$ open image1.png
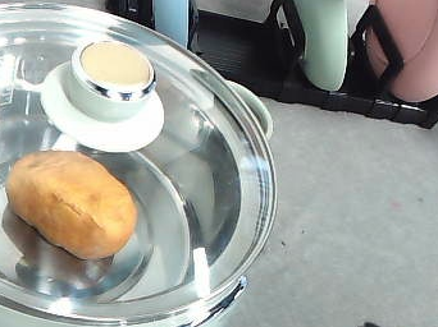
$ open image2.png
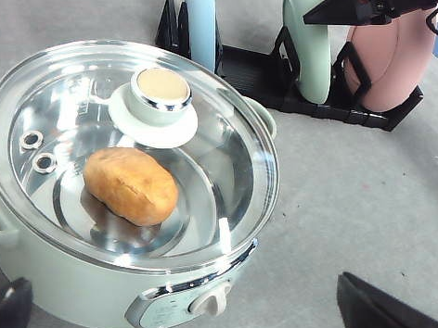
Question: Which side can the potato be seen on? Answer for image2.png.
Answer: Left.

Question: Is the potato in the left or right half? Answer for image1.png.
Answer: Left.

